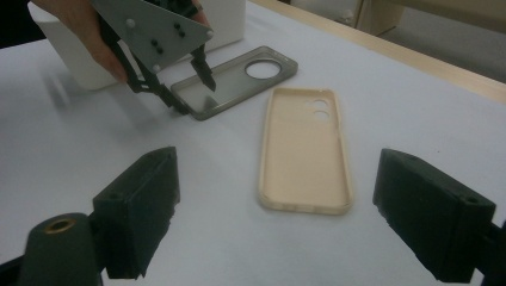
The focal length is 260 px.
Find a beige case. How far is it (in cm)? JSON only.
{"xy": [304, 148], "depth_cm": 26.8}
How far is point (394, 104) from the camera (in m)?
0.313
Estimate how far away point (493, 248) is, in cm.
6.1
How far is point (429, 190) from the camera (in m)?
0.074
